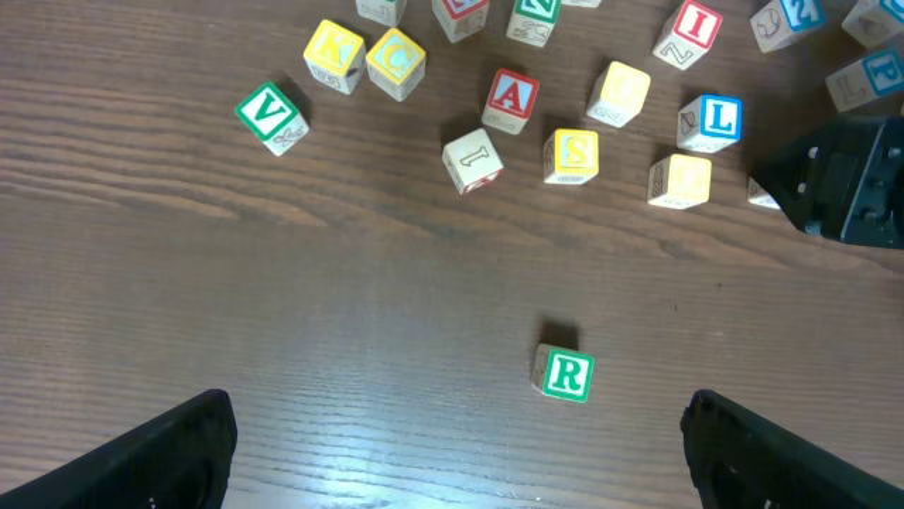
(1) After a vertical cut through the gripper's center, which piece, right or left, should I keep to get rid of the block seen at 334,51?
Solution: Right.
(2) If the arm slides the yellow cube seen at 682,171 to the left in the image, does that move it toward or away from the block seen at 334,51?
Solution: Toward.
